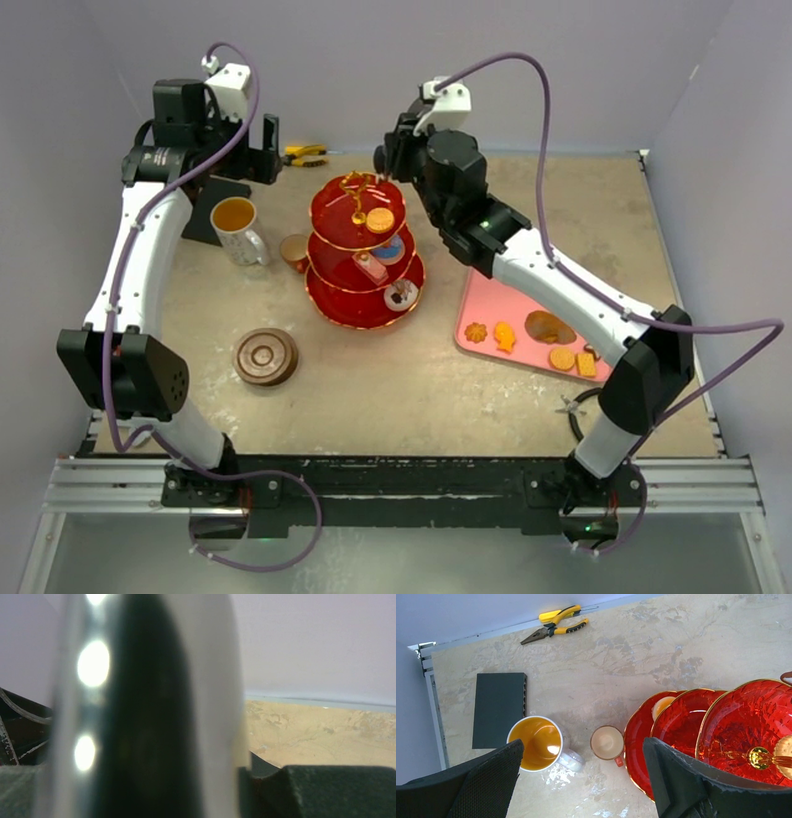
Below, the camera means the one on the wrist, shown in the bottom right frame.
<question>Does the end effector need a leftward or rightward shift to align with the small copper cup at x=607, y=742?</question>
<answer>right</answer>
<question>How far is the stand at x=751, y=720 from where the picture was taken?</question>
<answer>20.9 centimeters</answer>
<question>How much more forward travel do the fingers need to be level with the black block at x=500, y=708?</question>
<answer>19.7 centimeters</answer>
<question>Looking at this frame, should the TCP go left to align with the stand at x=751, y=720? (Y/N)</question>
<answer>N</answer>
